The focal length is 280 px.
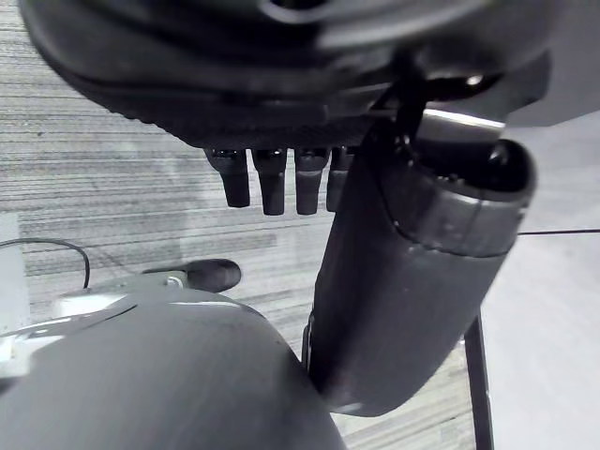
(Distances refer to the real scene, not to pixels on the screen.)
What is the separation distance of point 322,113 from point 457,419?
39.19 inches

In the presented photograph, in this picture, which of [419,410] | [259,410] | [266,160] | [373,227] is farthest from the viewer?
[419,410]

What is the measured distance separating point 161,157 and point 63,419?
0.591 m

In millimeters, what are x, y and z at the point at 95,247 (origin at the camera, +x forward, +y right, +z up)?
(535, -411, -22)

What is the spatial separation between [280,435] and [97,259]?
2.009 feet

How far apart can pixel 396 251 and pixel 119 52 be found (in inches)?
2.25

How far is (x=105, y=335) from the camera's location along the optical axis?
11.0 cm

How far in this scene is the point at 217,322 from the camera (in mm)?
114

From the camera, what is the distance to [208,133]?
7.6cm

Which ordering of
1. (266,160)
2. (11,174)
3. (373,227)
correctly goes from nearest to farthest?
(373,227), (266,160), (11,174)

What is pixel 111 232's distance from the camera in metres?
0.543

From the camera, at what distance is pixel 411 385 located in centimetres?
7.5

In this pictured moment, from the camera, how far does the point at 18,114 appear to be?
0.495 metres

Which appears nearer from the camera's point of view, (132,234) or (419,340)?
(419,340)

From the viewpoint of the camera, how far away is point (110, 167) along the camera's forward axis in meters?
0.542

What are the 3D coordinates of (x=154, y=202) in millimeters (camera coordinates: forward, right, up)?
(565, -317, 66)

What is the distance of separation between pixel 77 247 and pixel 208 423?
61.7 cm

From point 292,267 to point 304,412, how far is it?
1.837 ft

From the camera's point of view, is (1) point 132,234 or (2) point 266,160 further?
(1) point 132,234

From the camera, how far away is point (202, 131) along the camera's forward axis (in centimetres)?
7.4

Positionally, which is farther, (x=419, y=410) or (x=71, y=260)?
(x=419, y=410)

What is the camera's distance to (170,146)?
576 mm

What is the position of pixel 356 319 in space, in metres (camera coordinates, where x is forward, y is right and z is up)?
(0.063, 0.010, -0.018)
